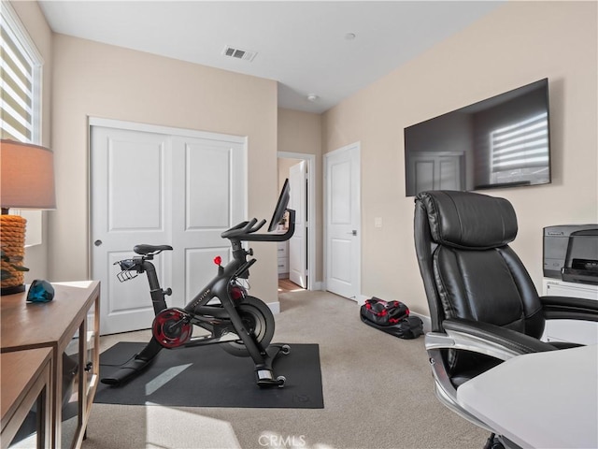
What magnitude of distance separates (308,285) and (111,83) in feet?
11.8

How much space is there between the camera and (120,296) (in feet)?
9.80

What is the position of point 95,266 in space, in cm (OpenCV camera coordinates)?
(-196, 40, 289)

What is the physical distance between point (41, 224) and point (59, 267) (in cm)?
43

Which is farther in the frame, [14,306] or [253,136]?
[253,136]

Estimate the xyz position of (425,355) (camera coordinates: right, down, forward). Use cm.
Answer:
(103, 106, 243)

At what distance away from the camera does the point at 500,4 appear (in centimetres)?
239

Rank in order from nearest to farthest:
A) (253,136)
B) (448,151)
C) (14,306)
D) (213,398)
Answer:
(14,306) < (213,398) < (448,151) < (253,136)

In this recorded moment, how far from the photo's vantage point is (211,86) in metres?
3.36

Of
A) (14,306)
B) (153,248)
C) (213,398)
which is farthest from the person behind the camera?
(153,248)

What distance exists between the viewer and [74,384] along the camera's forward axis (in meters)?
1.12

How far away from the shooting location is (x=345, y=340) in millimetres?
2775

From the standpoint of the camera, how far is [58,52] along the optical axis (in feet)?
8.93

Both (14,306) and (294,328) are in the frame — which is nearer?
(14,306)

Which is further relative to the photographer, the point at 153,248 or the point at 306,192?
the point at 306,192

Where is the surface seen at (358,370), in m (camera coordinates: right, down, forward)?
(0.44, 1.08, 2.21)

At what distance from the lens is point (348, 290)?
14.1ft

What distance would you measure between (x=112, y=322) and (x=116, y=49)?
105 inches

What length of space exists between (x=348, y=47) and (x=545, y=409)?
324cm

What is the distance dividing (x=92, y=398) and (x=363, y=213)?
10.8 ft

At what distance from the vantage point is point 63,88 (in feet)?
8.98

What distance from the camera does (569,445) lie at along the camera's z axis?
0.39 m

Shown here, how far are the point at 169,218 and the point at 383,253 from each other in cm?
246
